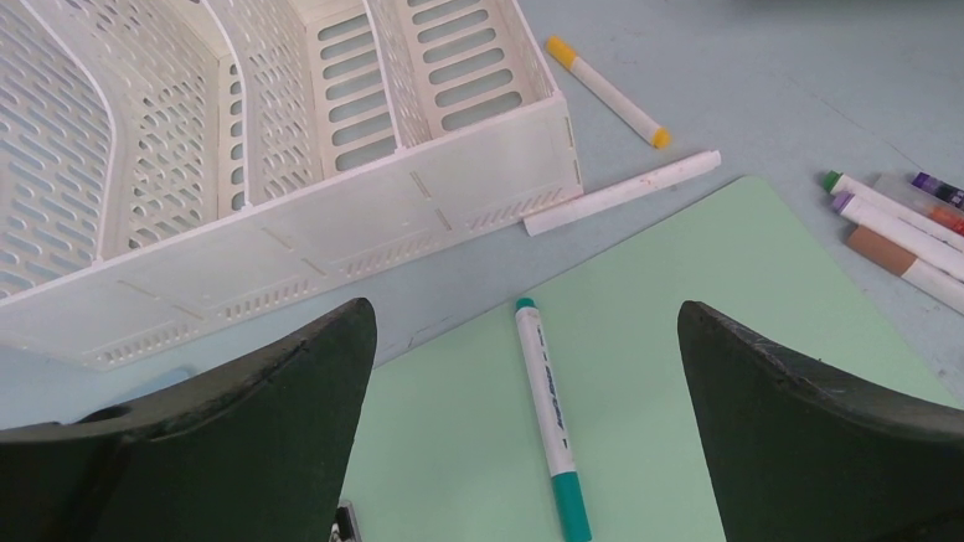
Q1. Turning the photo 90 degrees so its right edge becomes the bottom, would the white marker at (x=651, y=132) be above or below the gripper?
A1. Below.

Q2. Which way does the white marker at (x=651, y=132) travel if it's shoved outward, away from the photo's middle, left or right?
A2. Right.

